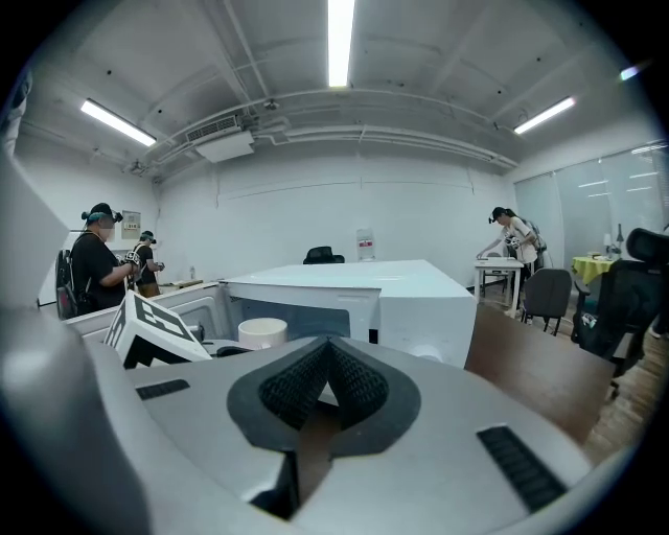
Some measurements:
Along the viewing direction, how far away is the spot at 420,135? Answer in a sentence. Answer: The image puts the spot at 420,135 at a depth of 1.81 m.
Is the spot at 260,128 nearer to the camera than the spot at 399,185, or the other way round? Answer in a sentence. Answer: When the spot at 399,185 and the spot at 260,128 are compared by distance to the camera, the closer is the spot at 260,128.
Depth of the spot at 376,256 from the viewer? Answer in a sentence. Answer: The camera is separated from the spot at 376,256 by 2.47 m.
